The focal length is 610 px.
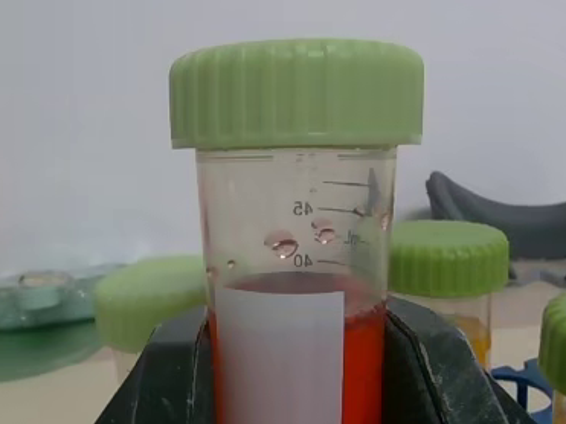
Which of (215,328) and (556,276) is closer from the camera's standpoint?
(215,328)

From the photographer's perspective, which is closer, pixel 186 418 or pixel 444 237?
pixel 186 418

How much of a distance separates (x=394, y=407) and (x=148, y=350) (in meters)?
0.033

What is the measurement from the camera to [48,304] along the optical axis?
0.415 metres

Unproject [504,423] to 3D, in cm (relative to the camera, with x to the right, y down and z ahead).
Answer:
(2.3, 2.2, 6.3)

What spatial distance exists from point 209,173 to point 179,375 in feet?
0.083

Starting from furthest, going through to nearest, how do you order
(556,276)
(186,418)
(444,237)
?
(556,276) → (444,237) → (186,418)

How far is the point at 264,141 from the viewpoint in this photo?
7.0cm

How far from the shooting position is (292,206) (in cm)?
7.3

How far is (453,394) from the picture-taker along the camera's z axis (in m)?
0.067

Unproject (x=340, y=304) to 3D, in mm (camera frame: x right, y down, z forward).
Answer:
(7, 11, 73)

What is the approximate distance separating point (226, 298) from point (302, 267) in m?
0.011

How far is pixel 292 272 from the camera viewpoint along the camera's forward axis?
2.88 inches

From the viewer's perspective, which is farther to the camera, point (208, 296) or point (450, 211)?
point (450, 211)

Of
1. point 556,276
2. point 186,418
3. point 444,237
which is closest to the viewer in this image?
point 186,418

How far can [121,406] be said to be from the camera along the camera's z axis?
0.218 ft

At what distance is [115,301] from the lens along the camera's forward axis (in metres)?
0.126

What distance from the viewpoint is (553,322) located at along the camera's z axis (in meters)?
0.103

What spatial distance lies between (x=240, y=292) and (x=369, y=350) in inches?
0.72

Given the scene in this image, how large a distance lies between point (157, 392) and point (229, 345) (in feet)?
0.039

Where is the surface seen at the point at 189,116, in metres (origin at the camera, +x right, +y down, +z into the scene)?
(-0.011, -0.011, 0.073)

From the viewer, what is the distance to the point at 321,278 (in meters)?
0.073
